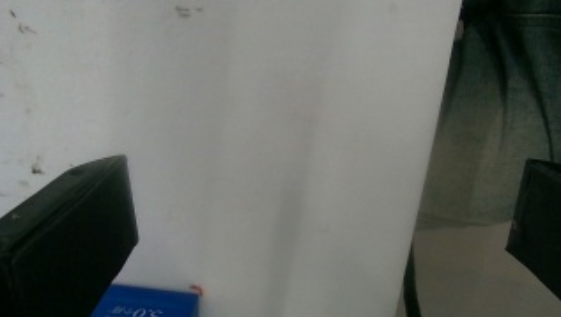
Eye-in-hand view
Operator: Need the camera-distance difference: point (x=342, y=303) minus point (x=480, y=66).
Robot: Something like -3.3 in.
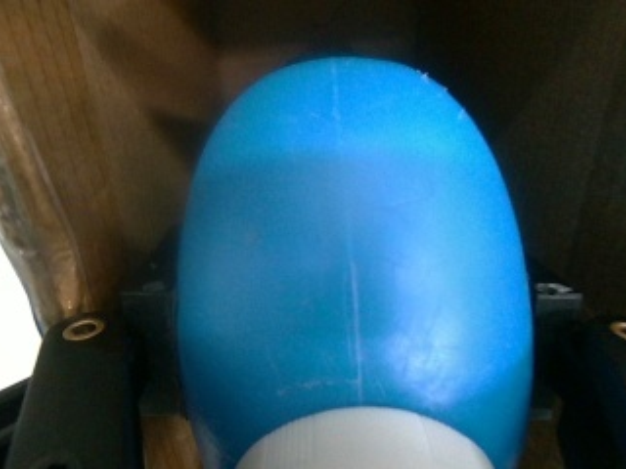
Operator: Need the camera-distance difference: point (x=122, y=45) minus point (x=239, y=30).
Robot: Something like -4.0 in.
